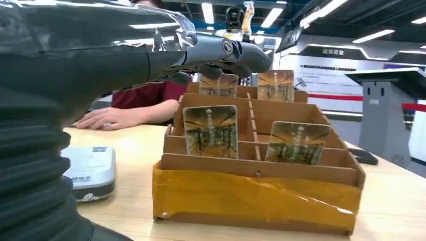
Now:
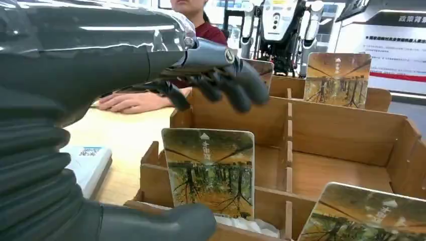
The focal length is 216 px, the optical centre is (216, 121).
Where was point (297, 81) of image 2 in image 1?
[253, 88]
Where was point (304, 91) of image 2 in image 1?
[257, 93]
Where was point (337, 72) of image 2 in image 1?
[276, 81]
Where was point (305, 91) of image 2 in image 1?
[258, 93]
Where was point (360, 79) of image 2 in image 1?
[289, 85]
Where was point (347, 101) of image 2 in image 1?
[284, 98]
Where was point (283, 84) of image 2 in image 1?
[244, 90]
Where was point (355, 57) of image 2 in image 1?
[285, 71]
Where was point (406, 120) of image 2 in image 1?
[315, 107]
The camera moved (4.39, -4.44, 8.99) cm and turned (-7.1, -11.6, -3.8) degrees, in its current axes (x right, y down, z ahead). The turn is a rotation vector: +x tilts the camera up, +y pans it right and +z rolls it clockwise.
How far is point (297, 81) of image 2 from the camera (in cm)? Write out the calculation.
In image 1: (253, 88)
Lens distortion: small
Without the rotation = (253, 88) rotated by (7.1, 11.6, 3.8) degrees = (305, 61)
Parallax in y = 61 - 81 = -20 px
Pixels from centre = 61 - 121 = -60 px
Depth = (focal length × move down - pixels from centre × move ahead) / parallax = (216 × (-4.44) - (-60) × 8.99) / (-20) = (-959.04 - (-539.4)) / (-20) = -419.64 / (-20) = 21.0 cm
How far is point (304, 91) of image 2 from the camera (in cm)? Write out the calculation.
In image 1: (257, 93)
Lens distortion: small
Without the rotation = (257, 93) rotated by (7.1, 11.6, 3.8) degrees = (309, 67)
Parallax in y = 67 - 91 = -24 px
Pixels from centre = 67 - 121 = -54 px
Depth = (focal length × move down - pixels from centre × move ahead) / parallax = (216 × (-4.44) - (-54) × 8.99) / (-24) = (-959.04 - (-485.46)) / (-24) = -473.58 / (-24) = 19.7 cm
